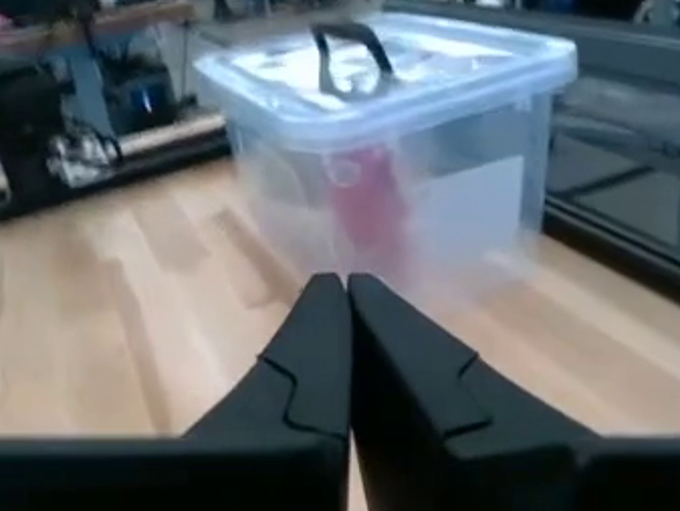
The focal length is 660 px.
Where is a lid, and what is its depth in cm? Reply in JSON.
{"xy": [481, 65], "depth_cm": 38.1}
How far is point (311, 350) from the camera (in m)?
0.076
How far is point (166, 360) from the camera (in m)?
0.423
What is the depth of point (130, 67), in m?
2.666
